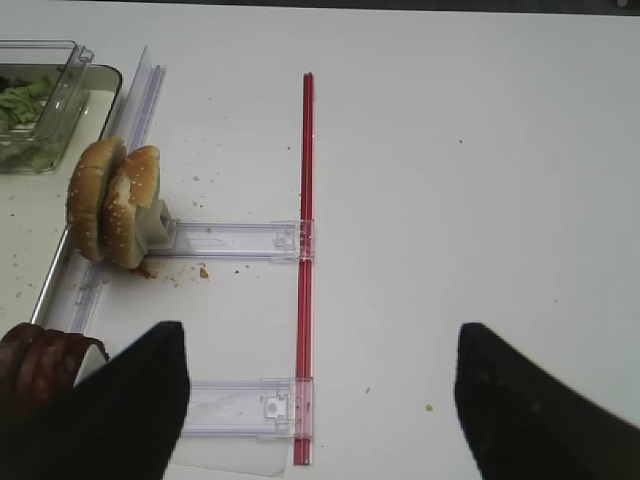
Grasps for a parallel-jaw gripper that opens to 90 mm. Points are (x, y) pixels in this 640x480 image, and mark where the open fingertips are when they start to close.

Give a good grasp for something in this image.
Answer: [[61, 203], [171, 190]]

